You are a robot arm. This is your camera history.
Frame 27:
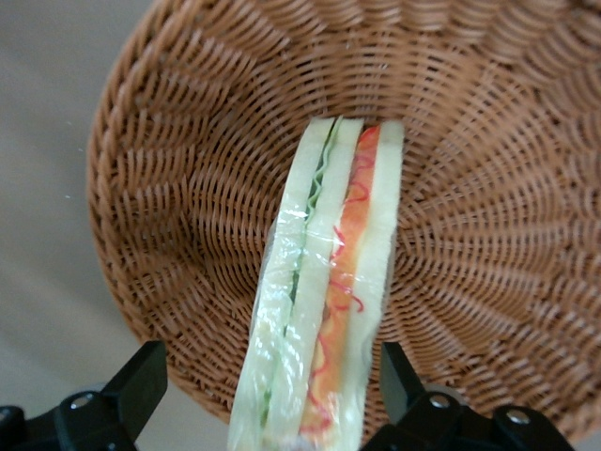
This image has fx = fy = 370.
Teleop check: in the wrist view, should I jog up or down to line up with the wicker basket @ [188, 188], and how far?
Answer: up by 6.7 centimeters
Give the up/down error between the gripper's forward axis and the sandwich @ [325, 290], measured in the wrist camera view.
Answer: up by 3.2 centimeters
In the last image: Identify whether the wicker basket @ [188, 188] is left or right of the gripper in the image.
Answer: left
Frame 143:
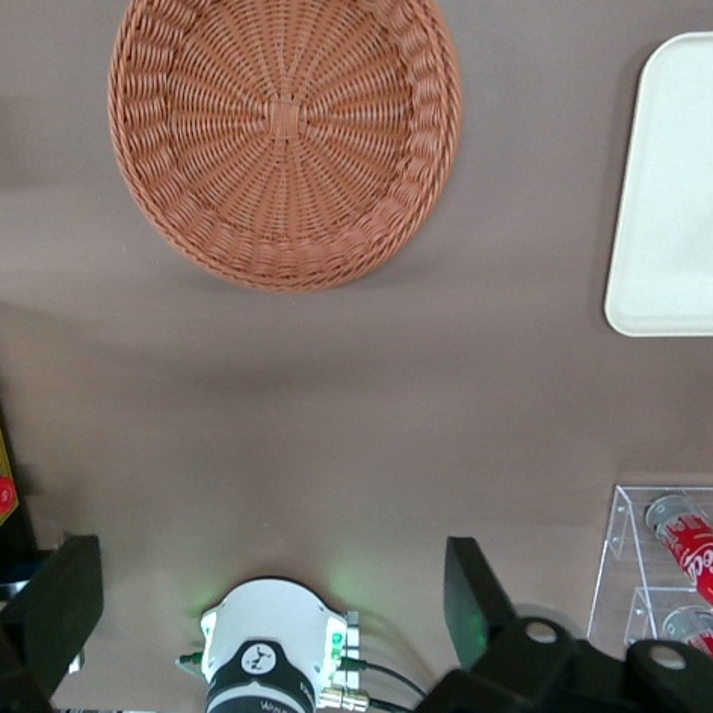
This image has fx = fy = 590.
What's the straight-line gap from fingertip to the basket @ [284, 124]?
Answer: 44.3 centimeters
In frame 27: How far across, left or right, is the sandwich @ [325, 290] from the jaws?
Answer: right by 2.1 centimeters
